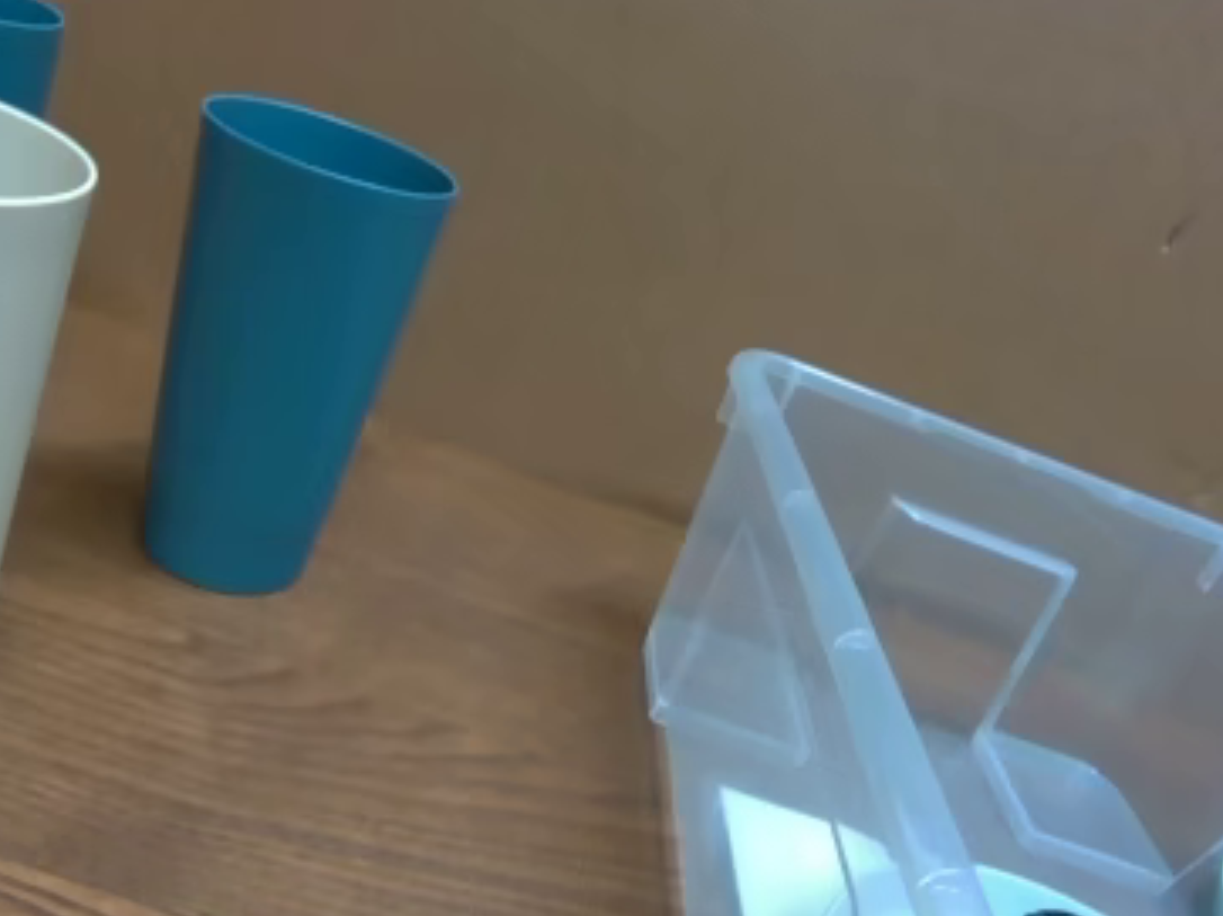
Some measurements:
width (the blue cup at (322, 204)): 7.5cm
